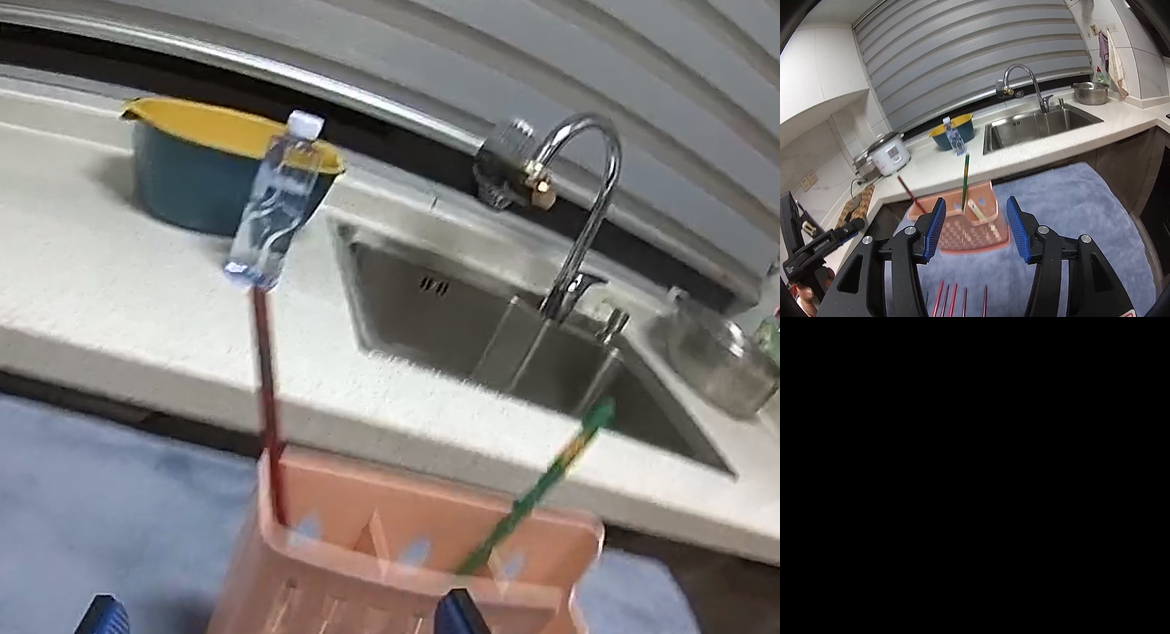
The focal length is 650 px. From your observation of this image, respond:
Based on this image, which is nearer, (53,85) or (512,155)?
(512,155)

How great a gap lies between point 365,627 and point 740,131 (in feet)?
4.048

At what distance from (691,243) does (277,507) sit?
1.179m

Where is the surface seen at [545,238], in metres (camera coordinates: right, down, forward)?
(0.288, -0.149, 1.182)

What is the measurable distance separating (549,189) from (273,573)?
2.132 ft

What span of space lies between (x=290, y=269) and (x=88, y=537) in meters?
0.429

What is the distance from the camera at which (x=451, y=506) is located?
30.6 centimetres

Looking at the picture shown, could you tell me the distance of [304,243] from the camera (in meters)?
0.832

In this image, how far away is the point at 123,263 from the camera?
58.4cm

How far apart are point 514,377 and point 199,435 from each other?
2.268 ft

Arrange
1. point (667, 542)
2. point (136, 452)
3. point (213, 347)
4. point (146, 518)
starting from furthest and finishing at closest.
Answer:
1. point (667, 542)
2. point (213, 347)
3. point (136, 452)
4. point (146, 518)

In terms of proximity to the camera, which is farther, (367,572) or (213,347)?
(213,347)

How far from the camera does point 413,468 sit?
0.538 m

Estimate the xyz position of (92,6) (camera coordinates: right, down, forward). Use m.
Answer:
(-0.426, -0.503, 0.853)

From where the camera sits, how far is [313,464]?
0.933 ft

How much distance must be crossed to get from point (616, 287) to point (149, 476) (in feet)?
3.263

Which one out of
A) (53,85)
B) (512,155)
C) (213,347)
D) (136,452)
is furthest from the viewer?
(53,85)

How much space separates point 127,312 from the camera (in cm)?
50.7

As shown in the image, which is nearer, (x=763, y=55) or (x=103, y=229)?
(x=103, y=229)

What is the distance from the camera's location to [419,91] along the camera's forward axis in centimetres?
101.2

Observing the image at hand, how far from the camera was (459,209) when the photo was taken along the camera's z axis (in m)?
1.107

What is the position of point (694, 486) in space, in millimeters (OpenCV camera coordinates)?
(367, 181, 694)

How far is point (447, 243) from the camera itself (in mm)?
1075
